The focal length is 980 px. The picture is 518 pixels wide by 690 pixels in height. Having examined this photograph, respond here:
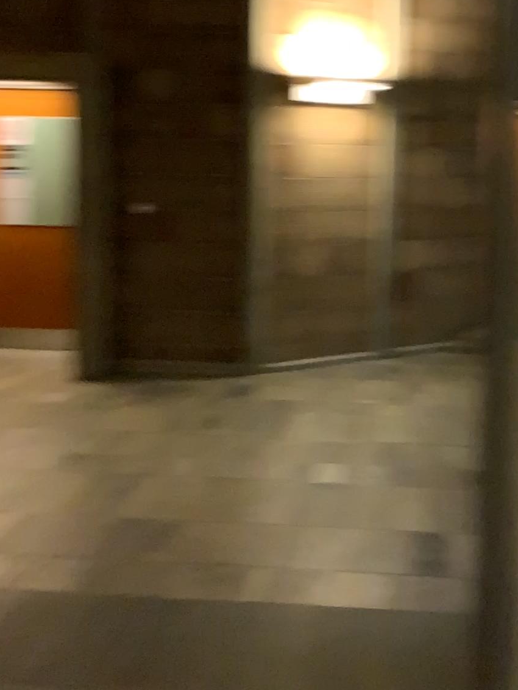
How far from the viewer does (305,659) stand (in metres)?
3.04

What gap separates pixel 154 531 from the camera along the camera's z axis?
4.14 metres

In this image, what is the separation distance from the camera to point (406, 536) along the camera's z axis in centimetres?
402

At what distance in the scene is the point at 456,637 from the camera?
3138 millimetres

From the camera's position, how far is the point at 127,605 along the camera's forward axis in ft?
11.3

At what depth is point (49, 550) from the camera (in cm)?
397

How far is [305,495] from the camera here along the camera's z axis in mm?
4542

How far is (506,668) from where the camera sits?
7.23ft
